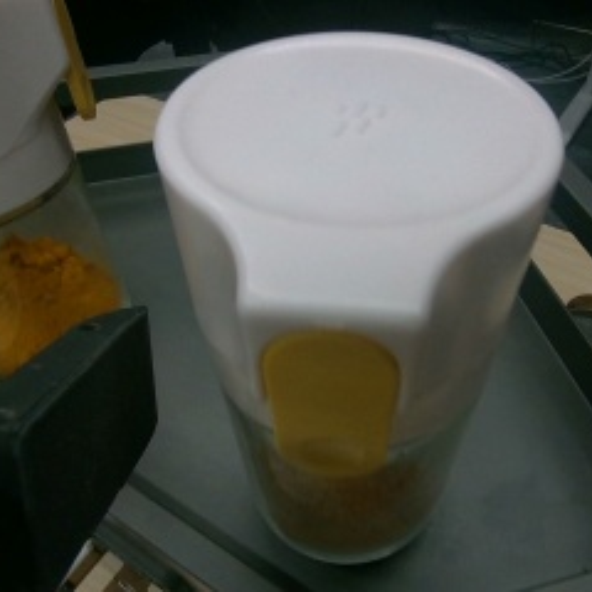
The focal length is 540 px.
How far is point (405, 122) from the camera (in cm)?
8.1
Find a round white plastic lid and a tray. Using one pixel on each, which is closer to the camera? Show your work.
Round white plastic lid: pixel (413, 139), depth: about 7.8 cm
Tray: pixel (553, 521), depth: about 16.4 cm
Compare the depths: 7.8 < 16.4
Closer: round white plastic lid
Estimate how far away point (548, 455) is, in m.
0.179
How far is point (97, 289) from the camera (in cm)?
17.9
